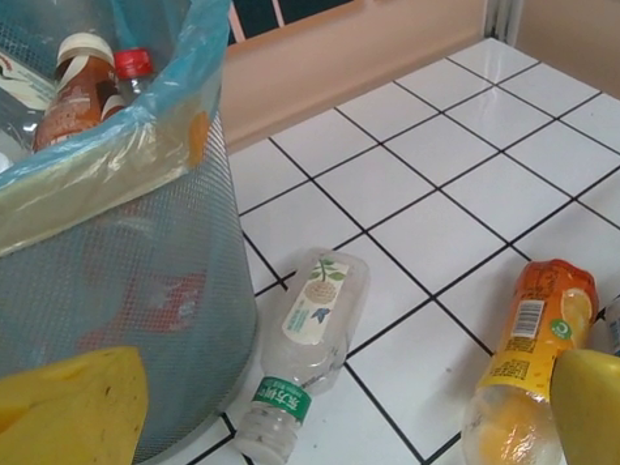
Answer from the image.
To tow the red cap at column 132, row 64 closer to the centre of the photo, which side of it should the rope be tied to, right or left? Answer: right
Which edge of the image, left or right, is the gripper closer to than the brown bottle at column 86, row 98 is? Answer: right
